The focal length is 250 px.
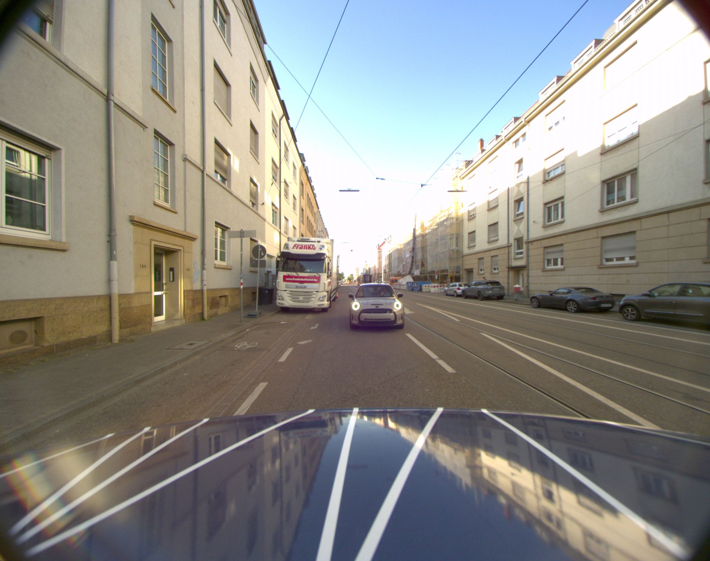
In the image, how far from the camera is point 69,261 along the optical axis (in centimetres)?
477

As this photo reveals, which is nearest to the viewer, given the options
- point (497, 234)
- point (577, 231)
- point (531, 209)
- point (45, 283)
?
point (45, 283)

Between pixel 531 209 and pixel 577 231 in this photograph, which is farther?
pixel 531 209

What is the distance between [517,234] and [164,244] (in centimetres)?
2429

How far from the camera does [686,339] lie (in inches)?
278

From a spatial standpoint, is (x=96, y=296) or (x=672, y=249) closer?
(x=96, y=296)

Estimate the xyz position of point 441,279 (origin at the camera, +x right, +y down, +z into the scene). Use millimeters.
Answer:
(13004, -515, 38265)

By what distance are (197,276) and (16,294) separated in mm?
4833

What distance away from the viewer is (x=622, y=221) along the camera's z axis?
13.2 meters

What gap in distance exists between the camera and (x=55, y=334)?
177 inches

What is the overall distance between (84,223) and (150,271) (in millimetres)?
1883

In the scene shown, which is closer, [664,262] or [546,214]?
[664,262]

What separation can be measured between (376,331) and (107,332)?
655 cm

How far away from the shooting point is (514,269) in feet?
71.9

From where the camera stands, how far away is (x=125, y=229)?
597 cm

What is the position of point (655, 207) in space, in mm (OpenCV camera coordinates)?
(14230, -3587, 11863)

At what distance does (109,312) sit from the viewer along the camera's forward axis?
5.43 meters

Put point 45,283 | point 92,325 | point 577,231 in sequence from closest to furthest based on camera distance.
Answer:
point 45,283, point 92,325, point 577,231

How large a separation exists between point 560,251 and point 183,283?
2194 centimetres

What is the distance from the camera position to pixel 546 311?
44.4 feet

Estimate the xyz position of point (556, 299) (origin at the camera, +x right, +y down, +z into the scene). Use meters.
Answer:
(10.42, 0.84, 13.00)

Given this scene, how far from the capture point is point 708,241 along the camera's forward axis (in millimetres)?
10188

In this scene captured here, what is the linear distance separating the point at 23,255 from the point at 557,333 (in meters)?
12.3
